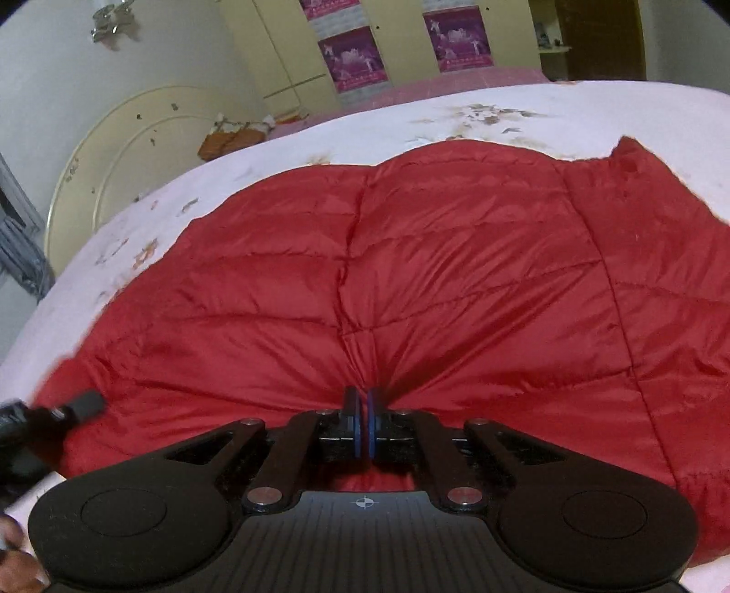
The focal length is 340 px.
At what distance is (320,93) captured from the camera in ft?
6.936

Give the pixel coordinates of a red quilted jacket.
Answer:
(456, 283)

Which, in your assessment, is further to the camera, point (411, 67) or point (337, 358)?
point (411, 67)

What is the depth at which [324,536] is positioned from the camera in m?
0.051

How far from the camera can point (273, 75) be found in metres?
2.015

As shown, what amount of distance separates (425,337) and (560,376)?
69 mm

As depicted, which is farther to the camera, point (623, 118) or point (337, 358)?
point (623, 118)

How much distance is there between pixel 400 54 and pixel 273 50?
3.009ft

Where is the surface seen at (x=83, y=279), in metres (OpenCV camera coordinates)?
(-0.622, -0.085, 0.560)

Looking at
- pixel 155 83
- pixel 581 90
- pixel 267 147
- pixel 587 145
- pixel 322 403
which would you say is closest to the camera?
pixel 322 403

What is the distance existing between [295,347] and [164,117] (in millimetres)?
1907

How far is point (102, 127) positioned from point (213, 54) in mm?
1114

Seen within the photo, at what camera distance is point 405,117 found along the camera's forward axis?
1.594 feet

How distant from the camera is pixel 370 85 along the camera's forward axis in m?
2.028

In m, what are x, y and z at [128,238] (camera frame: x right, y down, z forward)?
(-0.505, -0.170, 0.585)

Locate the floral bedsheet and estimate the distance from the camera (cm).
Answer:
[616,109], 33.6 cm

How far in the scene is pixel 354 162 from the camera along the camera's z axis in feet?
1.362

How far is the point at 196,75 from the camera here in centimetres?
152.4

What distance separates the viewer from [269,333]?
0.523 feet
